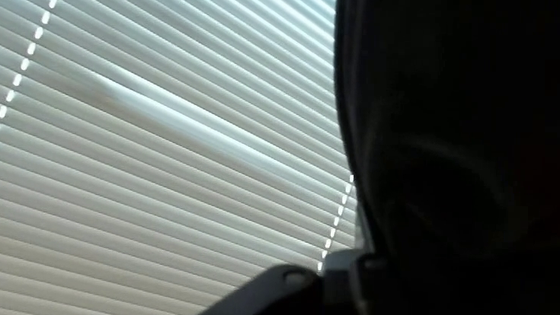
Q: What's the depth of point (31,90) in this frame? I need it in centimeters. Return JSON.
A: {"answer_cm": 63}
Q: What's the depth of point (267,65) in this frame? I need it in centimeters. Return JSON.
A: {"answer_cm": 79}
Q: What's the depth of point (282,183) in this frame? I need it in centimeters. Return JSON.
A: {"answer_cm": 83}
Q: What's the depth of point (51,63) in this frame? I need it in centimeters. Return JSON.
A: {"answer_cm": 63}
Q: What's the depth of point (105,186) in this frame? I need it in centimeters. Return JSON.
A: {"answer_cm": 68}
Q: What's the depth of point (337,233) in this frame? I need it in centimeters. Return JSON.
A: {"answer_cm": 90}
